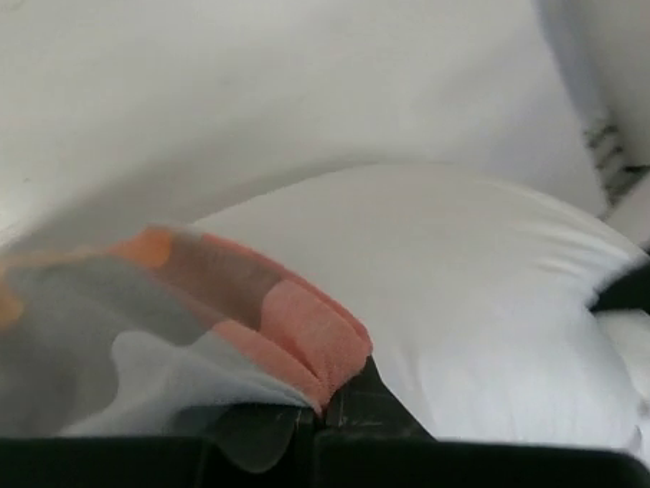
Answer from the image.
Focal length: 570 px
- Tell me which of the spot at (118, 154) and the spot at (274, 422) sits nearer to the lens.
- the spot at (274, 422)
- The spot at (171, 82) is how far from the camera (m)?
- 0.439 metres
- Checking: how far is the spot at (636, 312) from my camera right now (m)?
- 0.274 metres
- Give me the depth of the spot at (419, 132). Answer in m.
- 0.541 metres
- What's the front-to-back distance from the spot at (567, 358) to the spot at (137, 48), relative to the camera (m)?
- 0.137 metres
